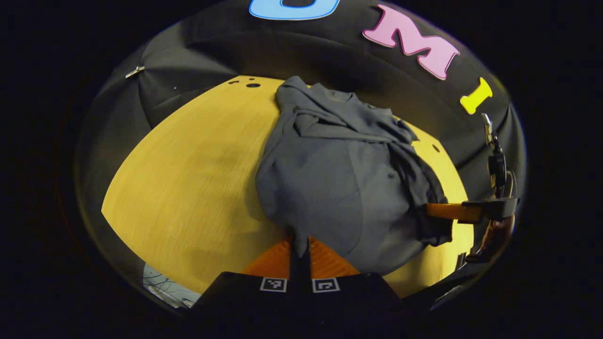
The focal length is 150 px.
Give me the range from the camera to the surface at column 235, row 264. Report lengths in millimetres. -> roughly 136 mm
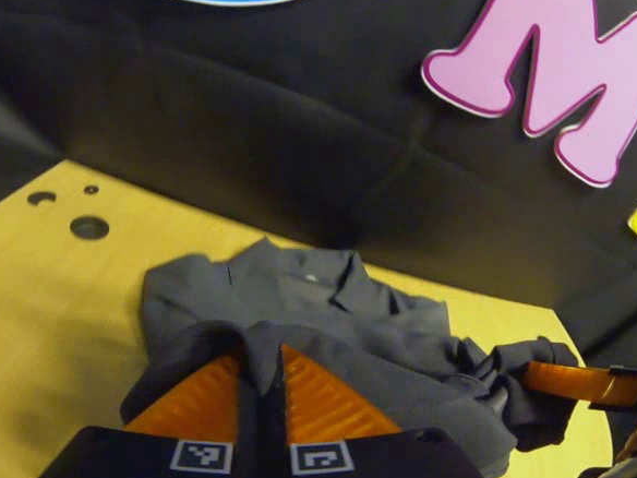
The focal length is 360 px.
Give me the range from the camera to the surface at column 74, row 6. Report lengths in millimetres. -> roughly 232 mm
